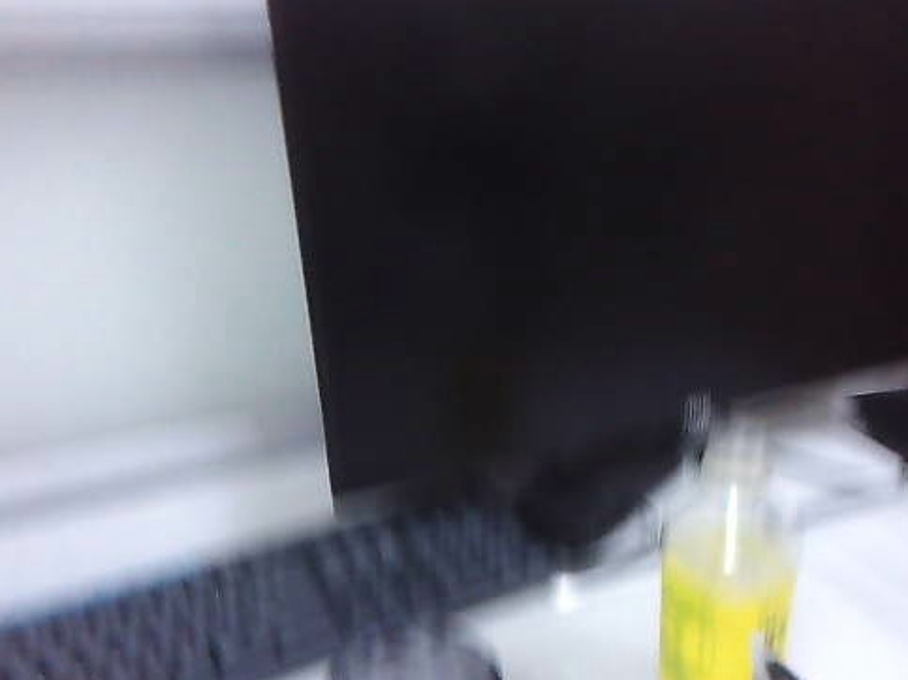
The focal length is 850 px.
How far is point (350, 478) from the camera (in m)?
0.532
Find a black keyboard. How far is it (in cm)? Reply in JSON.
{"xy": [177, 643], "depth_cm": 51.0}
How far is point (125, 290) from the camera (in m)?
0.545
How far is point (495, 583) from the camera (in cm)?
55.1
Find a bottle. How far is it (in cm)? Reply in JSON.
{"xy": [728, 545], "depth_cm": 41.8}
